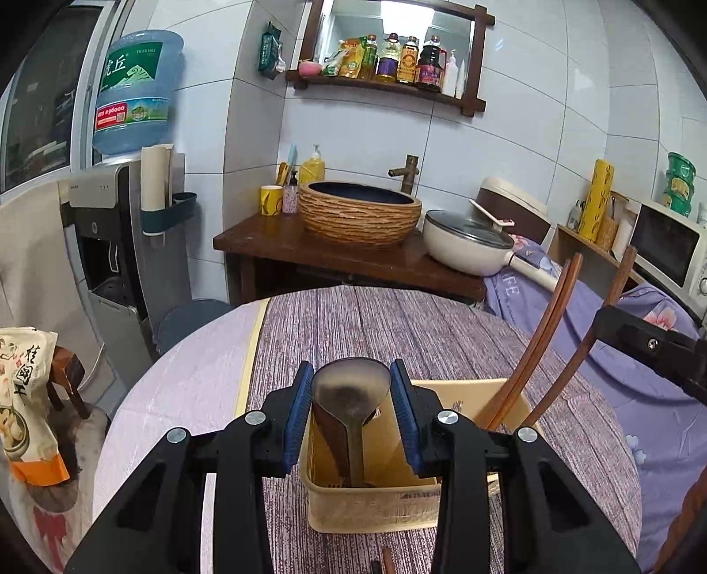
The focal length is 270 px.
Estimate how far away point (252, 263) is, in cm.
76.0
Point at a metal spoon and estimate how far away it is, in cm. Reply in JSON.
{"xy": [351, 389], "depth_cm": 11.2}
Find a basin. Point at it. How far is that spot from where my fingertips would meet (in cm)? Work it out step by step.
Where the fingertips would meet: at (352, 367), depth ≈ 13.1 cm
Basin: at (360, 212), depth ≈ 66.3 cm
Ahead = object depth - fingertip depth = 66.3 - 13.1 = 53.2 cm
Right of the fingertips ≈ 2.0 cm
Down from the fingertips ≈ -24.8 cm
Straight-line distance = sqrt(ahead^2 + right^2 + down^2) = sqrt(53.2^2 + 2.0^2 + (-24.8)^2) = 58.7 cm
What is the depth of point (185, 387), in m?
0.282
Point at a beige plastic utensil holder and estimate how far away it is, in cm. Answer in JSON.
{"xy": [376, 504], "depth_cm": 10.9}
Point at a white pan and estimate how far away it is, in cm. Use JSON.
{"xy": [469, 243], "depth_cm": 64.3}
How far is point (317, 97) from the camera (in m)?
0.864
